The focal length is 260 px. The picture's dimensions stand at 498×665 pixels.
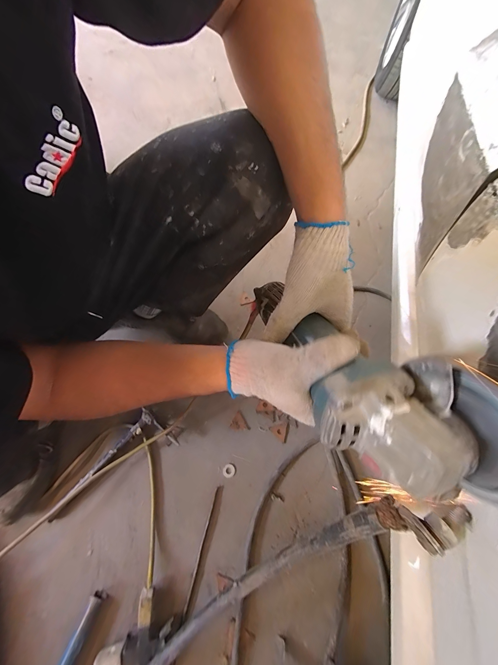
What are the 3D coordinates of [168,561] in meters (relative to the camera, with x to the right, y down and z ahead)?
(-0.140, 0.397, 0.446)

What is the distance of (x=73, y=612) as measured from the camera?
1.406ft

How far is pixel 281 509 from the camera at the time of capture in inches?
19.13

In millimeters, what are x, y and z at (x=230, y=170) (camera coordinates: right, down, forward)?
(-18, -153, 243)

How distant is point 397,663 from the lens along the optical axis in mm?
240

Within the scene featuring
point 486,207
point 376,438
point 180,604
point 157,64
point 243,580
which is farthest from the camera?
point 157,64

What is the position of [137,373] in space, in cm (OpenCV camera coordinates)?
(-11.2, 4.1, 26.0)

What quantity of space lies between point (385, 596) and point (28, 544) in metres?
0.623

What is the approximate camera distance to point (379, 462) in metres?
0.170

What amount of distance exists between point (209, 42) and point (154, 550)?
5.066 ft

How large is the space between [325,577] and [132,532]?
1.142 feet

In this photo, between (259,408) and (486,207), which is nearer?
(486,207)

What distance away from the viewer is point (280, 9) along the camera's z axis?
0.199m

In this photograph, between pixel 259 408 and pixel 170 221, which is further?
pixel 259 408

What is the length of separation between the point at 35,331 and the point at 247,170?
281 millimetres

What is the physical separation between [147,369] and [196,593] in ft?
1.440

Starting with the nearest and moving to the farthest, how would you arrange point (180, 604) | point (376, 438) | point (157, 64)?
point (376, 438) → point (180, 604) → point (157, 64)

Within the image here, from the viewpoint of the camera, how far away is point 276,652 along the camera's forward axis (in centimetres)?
40.4

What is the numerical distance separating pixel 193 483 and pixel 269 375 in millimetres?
408

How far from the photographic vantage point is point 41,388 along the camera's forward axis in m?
0.254

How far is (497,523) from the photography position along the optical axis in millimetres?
167

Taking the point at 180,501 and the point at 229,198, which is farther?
the point at 180,501

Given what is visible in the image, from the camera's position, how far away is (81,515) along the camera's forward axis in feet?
1.562
